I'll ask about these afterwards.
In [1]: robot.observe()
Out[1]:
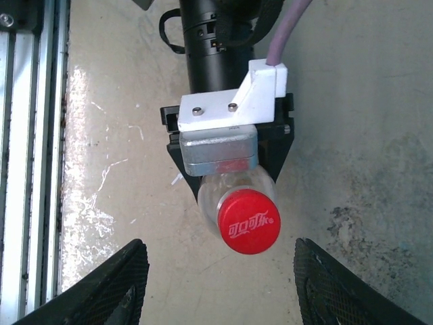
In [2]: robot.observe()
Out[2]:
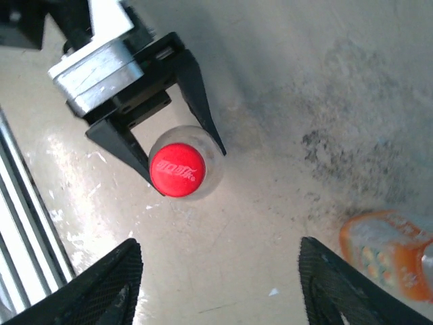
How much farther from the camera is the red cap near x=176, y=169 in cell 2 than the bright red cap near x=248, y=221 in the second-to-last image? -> 0.023 meters
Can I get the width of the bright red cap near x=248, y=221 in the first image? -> 0.029 meters
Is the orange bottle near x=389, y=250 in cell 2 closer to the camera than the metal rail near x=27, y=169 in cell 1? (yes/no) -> Yes
